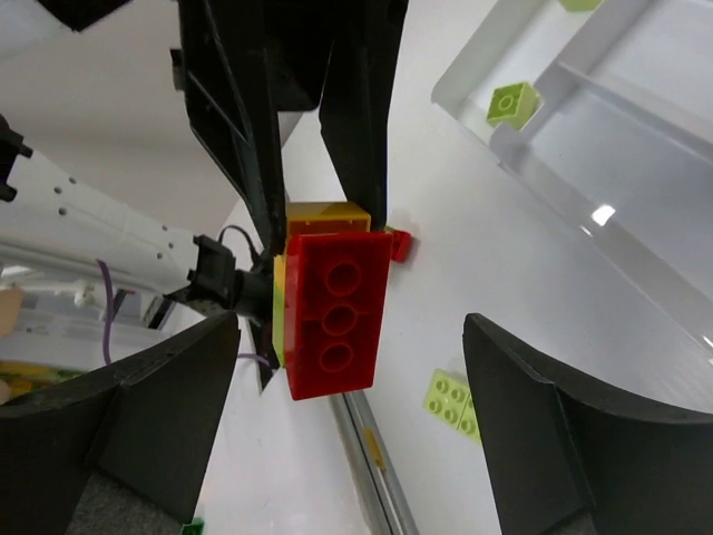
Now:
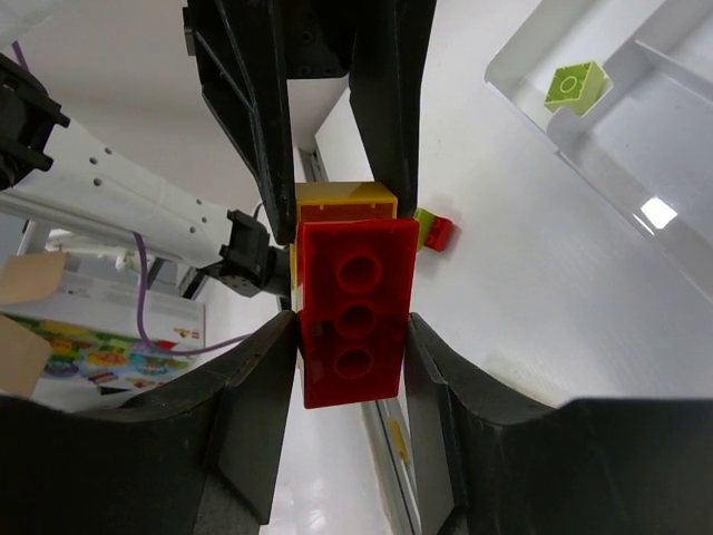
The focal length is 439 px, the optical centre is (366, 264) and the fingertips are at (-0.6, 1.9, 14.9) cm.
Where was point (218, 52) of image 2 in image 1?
[207, 88]
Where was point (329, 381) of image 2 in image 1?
[314, 375]
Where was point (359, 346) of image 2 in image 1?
[341, 342]
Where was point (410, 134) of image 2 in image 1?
[380, 158]
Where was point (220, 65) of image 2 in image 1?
[210, 98]
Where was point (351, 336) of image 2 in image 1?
[335, 334]
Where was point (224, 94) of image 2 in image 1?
[209, 125]
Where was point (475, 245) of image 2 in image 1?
[434, 255]
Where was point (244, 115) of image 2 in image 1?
[229, 143]
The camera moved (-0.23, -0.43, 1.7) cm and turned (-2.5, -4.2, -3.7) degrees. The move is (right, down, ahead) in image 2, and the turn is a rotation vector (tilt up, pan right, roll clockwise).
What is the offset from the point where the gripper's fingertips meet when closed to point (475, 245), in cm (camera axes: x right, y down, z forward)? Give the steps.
In image 1: (434, 255)
Lens distortion: small
Without the rotation = (434, 255) rotated by (2.5, 4.2, 3.7) degrees = (469, 241)
Shift in x = 469 − 475 = -6 px, too small to triangulate
Depth by eye ≈ 39.2 cm
Right of the camera = (x − centre x) × depth ÷ focal length = (475 − 366) × 39.2 ÷ 439 = 9.7 cm
Down from the camera = (y − centre y) × depth ÷ focal length = (245 − 264) × 39.2 ÷ 439 = -1.7 cm
Offset = (right, down, depth) − fingertips = (9.7, -1.7, 39.2) − (-0.6, 1.9, 14.9) = (10.3, -3.6, 24.3) cm
If I closed now, would that point be between the fingertips? no
